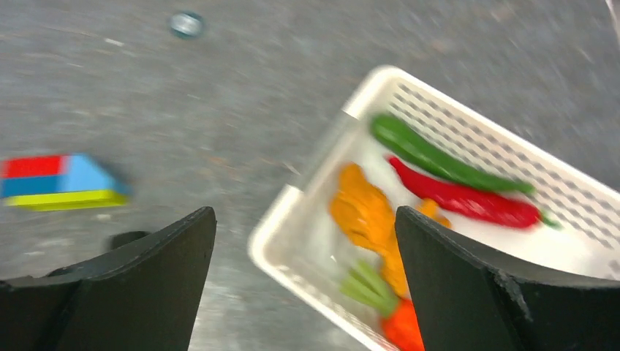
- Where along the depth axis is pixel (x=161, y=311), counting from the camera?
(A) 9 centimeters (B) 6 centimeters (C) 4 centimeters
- (A)
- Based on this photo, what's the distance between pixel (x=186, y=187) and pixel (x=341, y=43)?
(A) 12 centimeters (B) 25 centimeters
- (B)
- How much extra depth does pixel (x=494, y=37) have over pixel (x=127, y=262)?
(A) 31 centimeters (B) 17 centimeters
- (A)
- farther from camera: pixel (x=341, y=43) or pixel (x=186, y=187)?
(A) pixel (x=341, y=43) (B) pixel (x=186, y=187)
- (A)
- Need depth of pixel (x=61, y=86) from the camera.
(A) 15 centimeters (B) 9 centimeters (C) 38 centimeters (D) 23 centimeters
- (C)
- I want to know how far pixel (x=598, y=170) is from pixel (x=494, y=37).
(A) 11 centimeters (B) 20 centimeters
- (B)
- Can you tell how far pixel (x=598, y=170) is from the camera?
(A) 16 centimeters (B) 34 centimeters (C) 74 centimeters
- (B)
